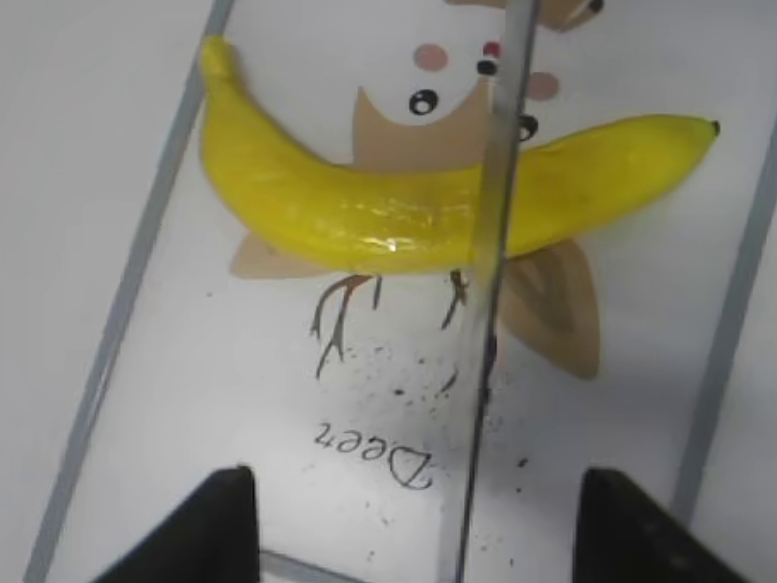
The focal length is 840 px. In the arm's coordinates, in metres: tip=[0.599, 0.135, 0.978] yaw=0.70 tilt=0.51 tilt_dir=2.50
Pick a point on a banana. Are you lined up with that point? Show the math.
Banana: pixel (320, 212)
Spot straight below the gripper: (473, 469)
Error right in the picture: about -0.050 m
Error up in the picture: about 0.088 m
Picture right, in the arm's axes = (cos(yaw), sin(yaw)) = (cos(0.70), sin(0.70)) = (0.765, 0.644)
Picture up, in the arm's axes = (-sin(yaw), cos(yaw)) = (-0.644, 0.765)
Move = error right * picture right + error up * picture up = -0.050 * (0.765, 0.644) + 0.088 * (-0.644, 0.765) = (-0.095, 0.035) m
New position = tip + move = (0.599, 0.135) + (-0.095, 0.035) = (0.504, 0.170) m
Length of the move = sqrt((-0.095)^2 + 0.035^2) = 0.101 m
Lined up (within 0.02 m)? 0.101 >= 0.02, so no
